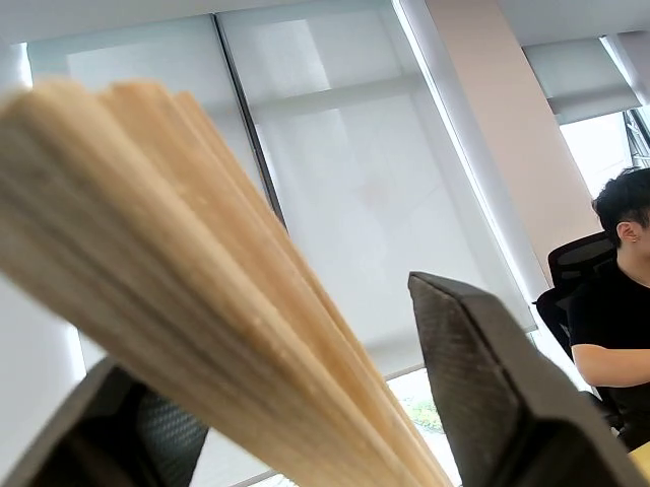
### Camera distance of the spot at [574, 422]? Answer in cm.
Around 4.6cm.

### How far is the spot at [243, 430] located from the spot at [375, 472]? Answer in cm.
Around 3.7cm.

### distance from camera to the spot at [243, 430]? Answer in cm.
Around 6.7cm.

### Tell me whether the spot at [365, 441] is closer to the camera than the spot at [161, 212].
No.

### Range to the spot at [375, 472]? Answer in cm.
Around 7.9cm.

